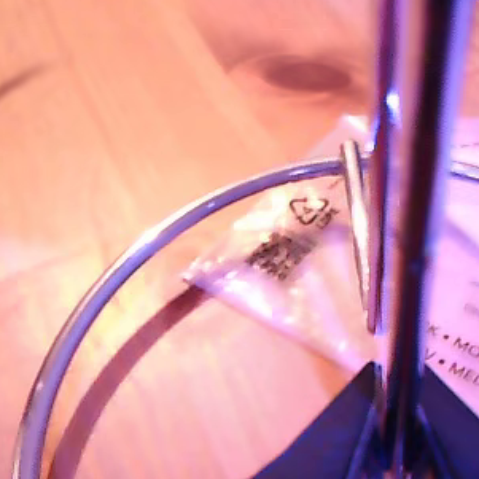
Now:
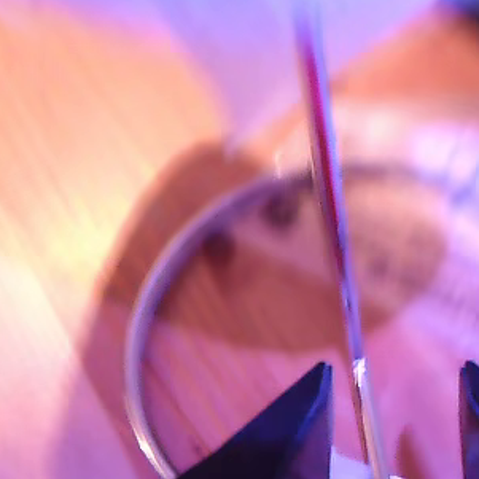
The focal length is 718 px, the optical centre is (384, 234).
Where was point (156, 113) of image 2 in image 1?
[130, 103]
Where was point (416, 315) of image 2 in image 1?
hidden
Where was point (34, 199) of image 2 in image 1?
out of view
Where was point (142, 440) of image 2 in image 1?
out of view
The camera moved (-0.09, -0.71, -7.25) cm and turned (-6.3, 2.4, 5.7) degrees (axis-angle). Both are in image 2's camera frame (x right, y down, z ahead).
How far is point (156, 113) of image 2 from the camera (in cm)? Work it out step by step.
Match in image 1: (130, 103)
Lens distortion: small
With the camera's turn undone = (130, 103) rotated by (6.3, -2.4, -5.7) degrees = (72, 45)
Parallax in x = 72 - 156 = -84 px
Pixels from centre = 72 - 384 = -312 px
Depth = (focal length · move right - pixels from centre · move ahead) / parallax = (718 · (-0.09) - (-312) · (-7.25)) / (-84) = (-64.62 - 2262) / (-84) = -2326.62 / (-84) = 27.7 cm
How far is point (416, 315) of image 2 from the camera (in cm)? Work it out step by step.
Match in image 1: hidden, so can't triangulate
Depth ≈ 22.6 cm
